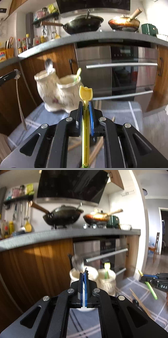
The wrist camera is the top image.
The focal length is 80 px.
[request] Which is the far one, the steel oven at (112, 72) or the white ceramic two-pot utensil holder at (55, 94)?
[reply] The steel oven
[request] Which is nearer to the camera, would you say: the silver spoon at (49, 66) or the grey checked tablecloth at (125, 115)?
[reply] The grey checked tablecloth
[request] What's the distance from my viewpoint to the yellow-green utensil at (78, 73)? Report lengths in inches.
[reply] 10 in
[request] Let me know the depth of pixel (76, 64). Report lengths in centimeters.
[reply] 46 cm
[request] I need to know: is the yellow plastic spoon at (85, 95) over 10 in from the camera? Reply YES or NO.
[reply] NO
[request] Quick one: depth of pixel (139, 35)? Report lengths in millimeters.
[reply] 313 mm
